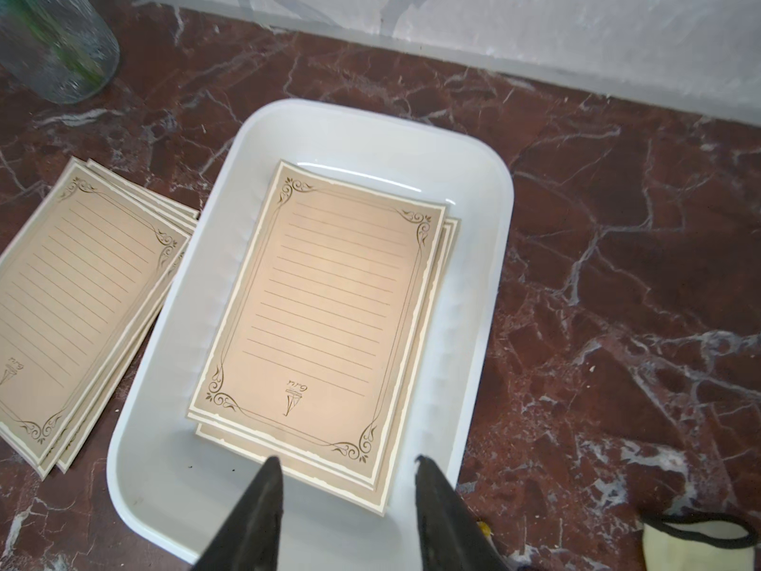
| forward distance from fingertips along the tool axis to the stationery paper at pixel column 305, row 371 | 18.1 cm |
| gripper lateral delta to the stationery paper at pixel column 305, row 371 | Left: 4.3 cm |
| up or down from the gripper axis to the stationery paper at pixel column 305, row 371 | Down |
